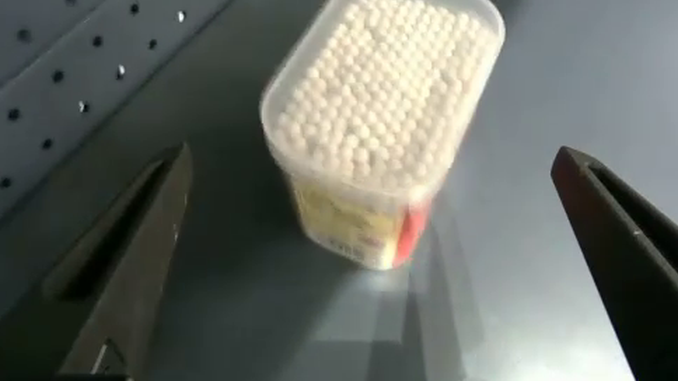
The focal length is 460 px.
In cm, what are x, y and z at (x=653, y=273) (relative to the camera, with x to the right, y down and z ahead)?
(6.2, 1.7, 9.0)

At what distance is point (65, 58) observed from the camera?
8.04 inches

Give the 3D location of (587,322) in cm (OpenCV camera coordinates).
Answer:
(10.1, 5.4, 18.6)

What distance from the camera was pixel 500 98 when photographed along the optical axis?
0.23 metres

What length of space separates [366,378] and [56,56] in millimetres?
190

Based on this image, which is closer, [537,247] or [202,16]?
[537,247]

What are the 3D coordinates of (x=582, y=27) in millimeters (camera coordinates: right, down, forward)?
(131, -88, 244)

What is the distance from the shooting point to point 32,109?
0.666ft

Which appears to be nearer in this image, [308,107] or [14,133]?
[308,107]

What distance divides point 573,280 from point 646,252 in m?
0.11

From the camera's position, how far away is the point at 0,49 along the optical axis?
0.593 ft

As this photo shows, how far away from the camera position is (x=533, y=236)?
197 mm

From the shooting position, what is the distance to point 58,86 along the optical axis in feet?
0.68

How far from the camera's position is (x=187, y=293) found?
19.8 cm

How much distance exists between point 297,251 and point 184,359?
0.207 feet

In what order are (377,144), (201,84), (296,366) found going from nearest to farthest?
1. (377,144)
2. (296,366)
3. (201,84)

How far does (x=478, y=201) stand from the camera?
204mm

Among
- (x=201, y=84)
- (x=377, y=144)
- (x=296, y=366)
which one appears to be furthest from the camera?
(x=201, y=84)

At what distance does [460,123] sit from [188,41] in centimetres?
18.5

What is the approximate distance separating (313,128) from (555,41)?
6.77 inches

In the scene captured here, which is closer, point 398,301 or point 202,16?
point 398,301

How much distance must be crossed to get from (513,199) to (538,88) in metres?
0.06

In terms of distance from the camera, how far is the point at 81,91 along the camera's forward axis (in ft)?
0.72
